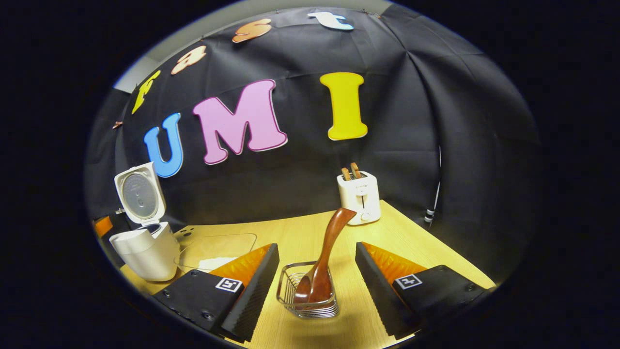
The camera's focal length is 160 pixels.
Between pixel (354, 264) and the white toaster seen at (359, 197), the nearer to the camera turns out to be pixel (354, 264).
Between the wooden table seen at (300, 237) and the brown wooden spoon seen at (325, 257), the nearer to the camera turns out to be the brown wooden spoon.
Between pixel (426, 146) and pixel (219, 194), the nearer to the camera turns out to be pixel (426, 146).
